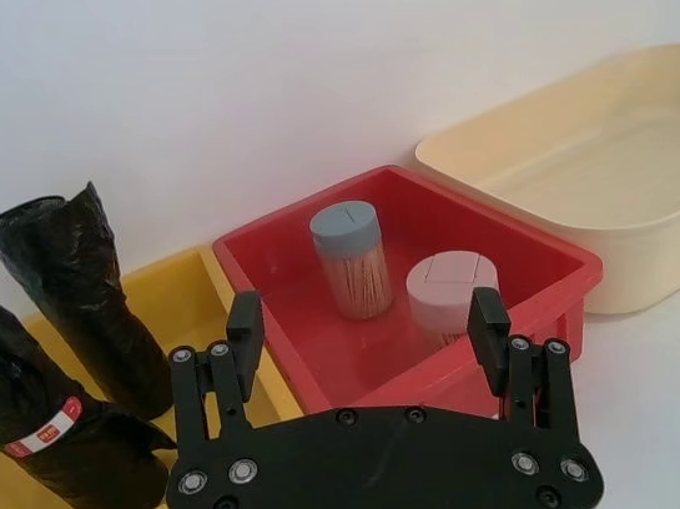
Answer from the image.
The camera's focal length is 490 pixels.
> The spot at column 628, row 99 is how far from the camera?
58.3 centimeters.
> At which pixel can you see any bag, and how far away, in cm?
column 19, row 409, 23.1 centimeters
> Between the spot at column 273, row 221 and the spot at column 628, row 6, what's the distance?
50.9 centimeters.
